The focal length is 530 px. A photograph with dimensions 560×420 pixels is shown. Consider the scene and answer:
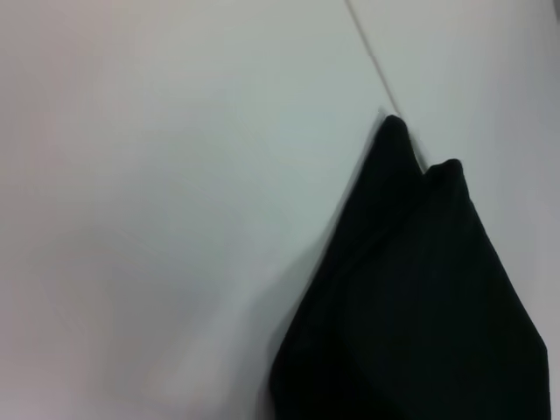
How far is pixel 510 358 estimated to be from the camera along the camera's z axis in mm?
328

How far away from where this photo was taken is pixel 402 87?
0.314 m

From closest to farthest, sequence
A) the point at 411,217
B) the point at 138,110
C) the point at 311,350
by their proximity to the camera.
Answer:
1. the point at 138,110
2. the point at 311,350
3. the point at 411,217

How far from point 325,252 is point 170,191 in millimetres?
86

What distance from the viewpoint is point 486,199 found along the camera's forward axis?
0.404 meters

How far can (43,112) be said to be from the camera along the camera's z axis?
140mm

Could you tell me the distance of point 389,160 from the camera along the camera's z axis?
0.900ft

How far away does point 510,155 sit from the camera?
18.42 inches

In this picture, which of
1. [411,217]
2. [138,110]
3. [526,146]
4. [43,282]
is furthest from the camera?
[526,146]

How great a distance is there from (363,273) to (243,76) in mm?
94

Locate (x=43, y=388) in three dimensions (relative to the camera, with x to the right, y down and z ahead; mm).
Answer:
(-56, 43, 131)

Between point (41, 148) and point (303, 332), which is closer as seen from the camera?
point (41, 148)

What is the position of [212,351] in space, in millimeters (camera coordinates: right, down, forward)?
(-20, 45, 175)

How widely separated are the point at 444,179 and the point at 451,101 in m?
0.108

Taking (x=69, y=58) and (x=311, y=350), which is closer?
(x=69, y=58)

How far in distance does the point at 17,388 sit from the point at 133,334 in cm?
3.4

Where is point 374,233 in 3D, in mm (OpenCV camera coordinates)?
(46, 9, 244)

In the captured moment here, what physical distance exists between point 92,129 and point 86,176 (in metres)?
0.014

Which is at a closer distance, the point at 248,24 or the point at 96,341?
the point at 96,341

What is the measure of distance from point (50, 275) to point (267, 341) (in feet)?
0.284

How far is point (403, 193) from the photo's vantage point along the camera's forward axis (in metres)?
0.275

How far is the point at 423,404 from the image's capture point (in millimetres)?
242

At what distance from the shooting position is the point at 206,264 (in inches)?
6.99
